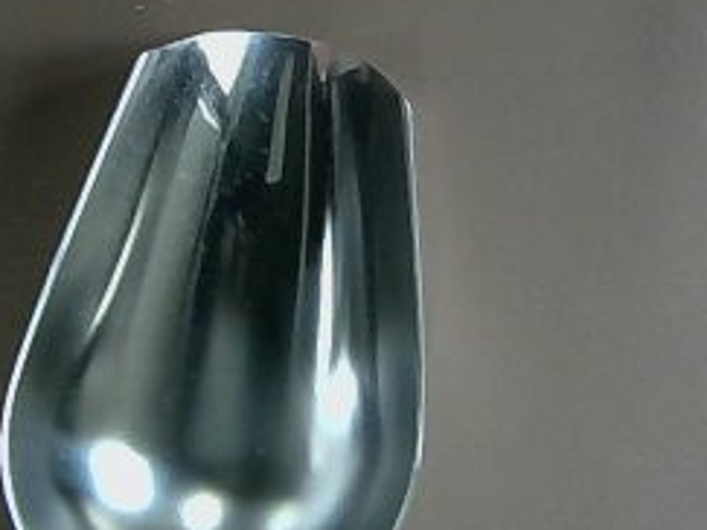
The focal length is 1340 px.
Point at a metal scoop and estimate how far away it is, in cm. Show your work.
Pixel: (213, 409)
Edges: (7, 403), (420, 403)
Size in the image = 420 − 7 = 413 px
Physical size ≈ 9.7 cm
Distance = focal length × physical size / size in the image = 1340 × 9.7 / 413 = 31.5 cm
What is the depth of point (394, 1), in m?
0.358
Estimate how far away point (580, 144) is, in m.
0.358
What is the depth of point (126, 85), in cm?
35.7
